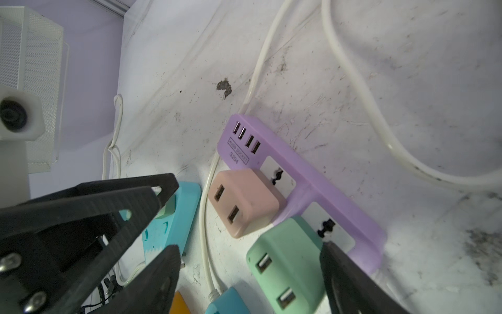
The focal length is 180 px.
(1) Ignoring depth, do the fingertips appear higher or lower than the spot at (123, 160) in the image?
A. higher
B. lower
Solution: B.
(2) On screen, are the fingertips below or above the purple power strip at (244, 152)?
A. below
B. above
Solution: A.
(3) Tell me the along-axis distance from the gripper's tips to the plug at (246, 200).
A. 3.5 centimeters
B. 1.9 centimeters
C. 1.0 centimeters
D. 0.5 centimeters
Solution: A.
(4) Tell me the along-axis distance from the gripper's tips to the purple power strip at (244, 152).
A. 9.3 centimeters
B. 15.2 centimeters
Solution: A.
